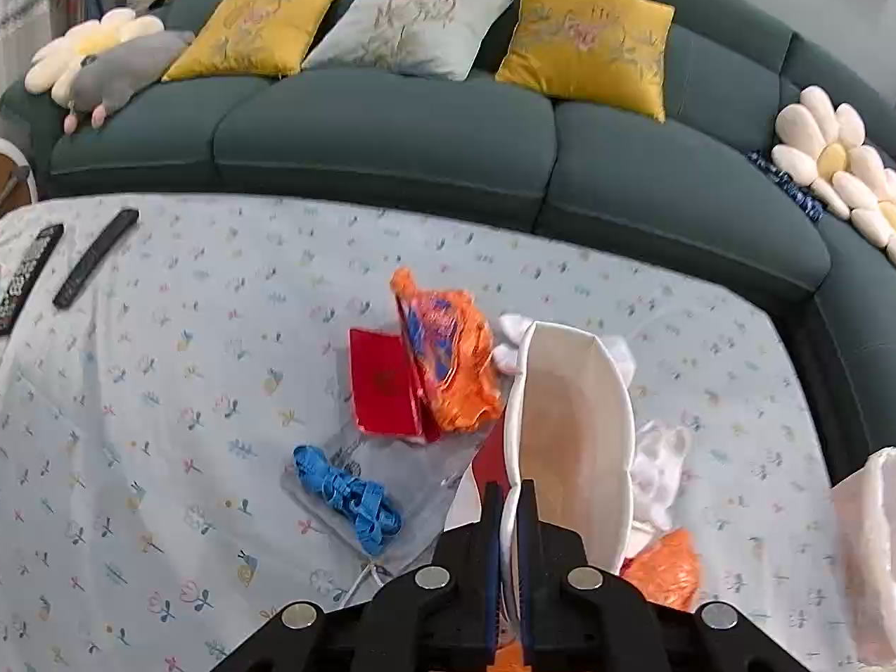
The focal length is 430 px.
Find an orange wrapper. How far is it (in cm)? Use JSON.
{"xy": [446, 334], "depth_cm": 29.8}
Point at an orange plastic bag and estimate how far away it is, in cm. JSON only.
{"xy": [666, 573], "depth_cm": 21.5}
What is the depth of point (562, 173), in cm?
73.4
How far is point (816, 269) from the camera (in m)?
0.806
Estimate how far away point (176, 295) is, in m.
0.304
